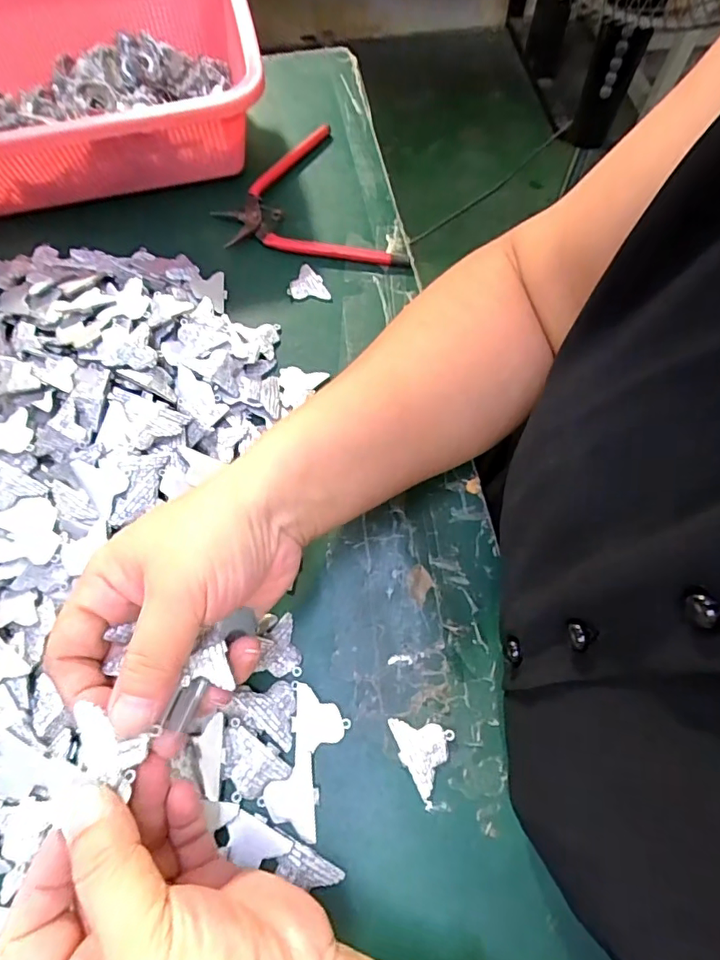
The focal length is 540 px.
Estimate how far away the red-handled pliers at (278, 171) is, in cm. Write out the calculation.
Opposite edges: (321, 124), (390, 266)
Physical size parallel to the image plane ~ 11.9 cm
Size in pixels = sqrt((390 - 321)**2 + (266 - 124)**2) = 158 px
Distance = focal length * physical size / size in pixels = 540 * 11.9 / 158 = 40.7 cm
